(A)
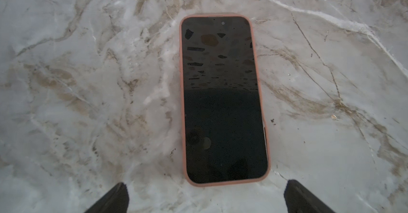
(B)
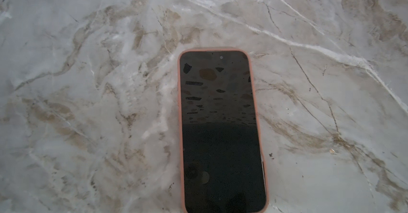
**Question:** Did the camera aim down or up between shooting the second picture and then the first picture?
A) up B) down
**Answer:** B

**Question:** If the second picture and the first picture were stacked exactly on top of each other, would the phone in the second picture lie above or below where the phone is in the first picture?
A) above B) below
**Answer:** B

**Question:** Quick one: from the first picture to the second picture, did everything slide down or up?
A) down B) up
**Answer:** A

